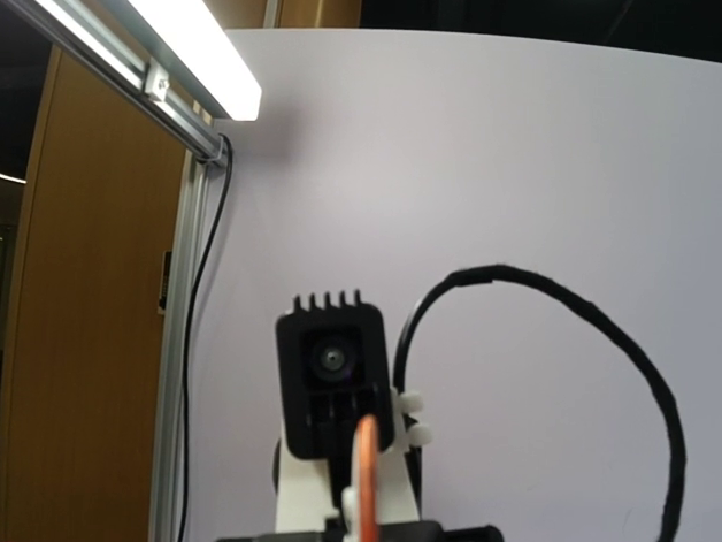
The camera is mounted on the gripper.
[request] Where along the depth axis is the surface at x=545, y=322, counting from the camera? Give it in mm.
[reply] Its depth is about 721 millimeters.
[request] Can you tell how far the surface at x=662, y=161 is from the camera? Give it in mm.
[reply] 721 millimeters from the camera.
[request] Q: distance between the surface at x=235, y=184 and the surface at x=696, y=91? Give it in mm.
[reply] The distance is about 647 millimeters.
[request] Quick one: depth of the surface at x=363, y=115? Give it in mm.
[reply] The depth is 768 millimeters.
